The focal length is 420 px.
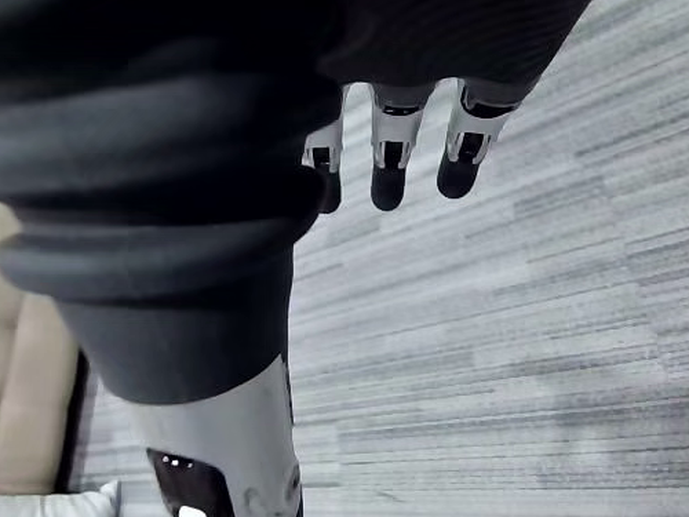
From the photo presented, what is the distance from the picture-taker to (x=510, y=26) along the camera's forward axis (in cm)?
7.6

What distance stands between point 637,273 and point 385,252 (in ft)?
1.195

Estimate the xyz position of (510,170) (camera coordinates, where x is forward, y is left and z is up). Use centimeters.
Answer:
(65.4, -25.6, 13.6)

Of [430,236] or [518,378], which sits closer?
[518,378]

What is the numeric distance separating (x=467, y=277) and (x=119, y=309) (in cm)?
62.4

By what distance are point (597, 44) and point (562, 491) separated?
63.2cm

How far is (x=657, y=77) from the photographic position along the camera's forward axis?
1.910ft

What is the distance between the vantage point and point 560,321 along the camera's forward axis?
0.545 metres

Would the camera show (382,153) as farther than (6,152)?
Yes

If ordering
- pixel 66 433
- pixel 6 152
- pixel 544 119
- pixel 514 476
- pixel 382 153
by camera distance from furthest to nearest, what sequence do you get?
pixel 66 433 > pixel 544 119 > pixel 514 476 > pixel 382 153 > pixel 6 152

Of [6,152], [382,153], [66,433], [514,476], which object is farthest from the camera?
[66,433]

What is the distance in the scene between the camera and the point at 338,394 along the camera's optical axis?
2.273 feet

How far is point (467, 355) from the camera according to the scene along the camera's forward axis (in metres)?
0.595

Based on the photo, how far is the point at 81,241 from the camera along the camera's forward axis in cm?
4.7

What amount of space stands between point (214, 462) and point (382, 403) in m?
0.621

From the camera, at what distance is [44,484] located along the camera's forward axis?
1.045 m

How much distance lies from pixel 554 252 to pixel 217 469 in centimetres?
60.3

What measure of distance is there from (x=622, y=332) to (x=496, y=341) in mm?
147

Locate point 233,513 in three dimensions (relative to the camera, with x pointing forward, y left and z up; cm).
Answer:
(6.4, 1.8, -4.0)

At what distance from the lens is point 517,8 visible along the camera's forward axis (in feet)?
0.232

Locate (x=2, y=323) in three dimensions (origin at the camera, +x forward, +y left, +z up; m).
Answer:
(1.107, 0.935, -0.177)

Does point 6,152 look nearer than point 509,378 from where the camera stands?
Yes

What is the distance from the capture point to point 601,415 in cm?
48.8
